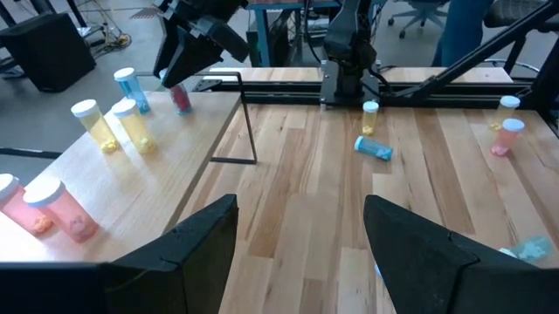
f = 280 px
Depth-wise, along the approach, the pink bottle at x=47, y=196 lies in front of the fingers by 10.2 centimeters.
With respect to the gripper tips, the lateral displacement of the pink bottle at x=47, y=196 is 19.6 centimeters left.
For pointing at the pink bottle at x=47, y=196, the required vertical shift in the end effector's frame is down.
